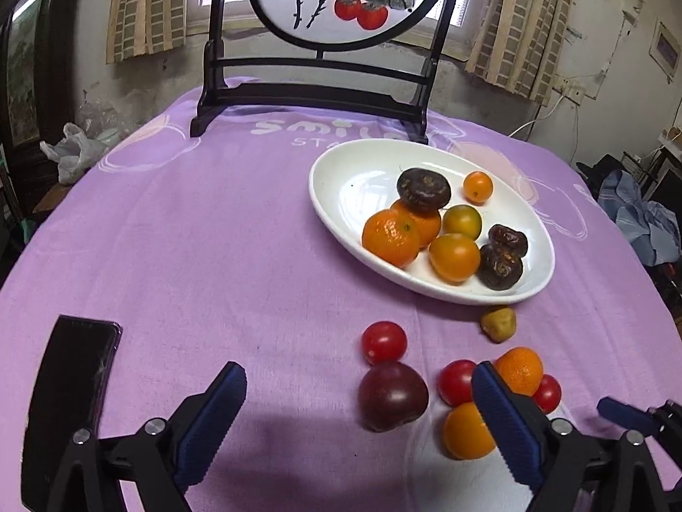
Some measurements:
The distance separating the orange near (390, 234) and the dark brown round fruit near (422, 189) is roughly 5 cm.
Comparing the dark brown round fruit near (422, 189) with the white plate near (353, 180), the nearer to the camera is the dark brown round fruit.
From the lens, the orange near (390, 234) is about 20 cm away.
The orange near (390, 234) is approximately 4 cm in width.
